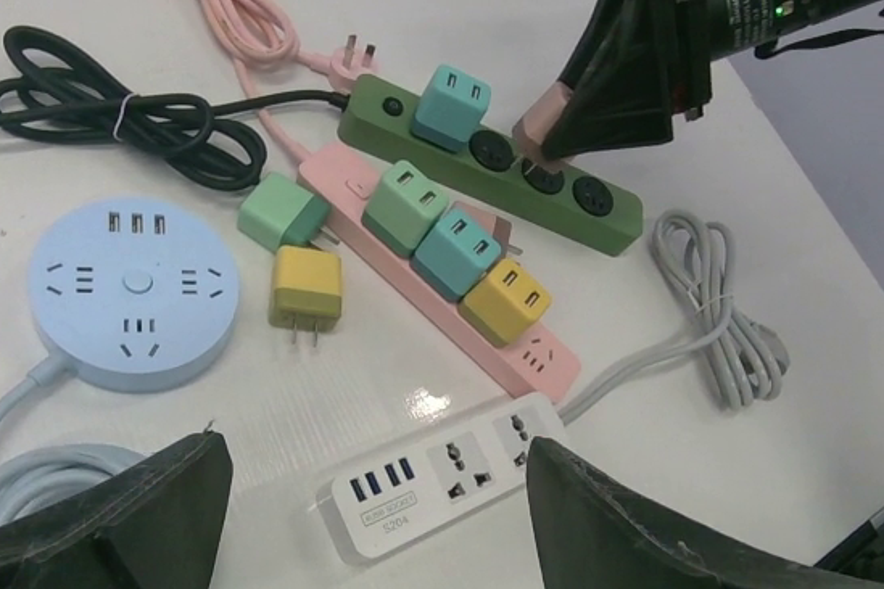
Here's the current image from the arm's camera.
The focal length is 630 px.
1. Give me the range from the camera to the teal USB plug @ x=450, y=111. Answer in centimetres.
I'd estimate 42 cm.
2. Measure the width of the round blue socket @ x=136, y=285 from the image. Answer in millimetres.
Something like 104 mm.
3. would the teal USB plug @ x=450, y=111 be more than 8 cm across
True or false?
False
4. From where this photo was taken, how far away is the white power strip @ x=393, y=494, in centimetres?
It's about 34 cm away.
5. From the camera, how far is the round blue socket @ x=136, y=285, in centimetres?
Its depth is about 34 cm.
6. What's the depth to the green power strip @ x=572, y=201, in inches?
19 in.
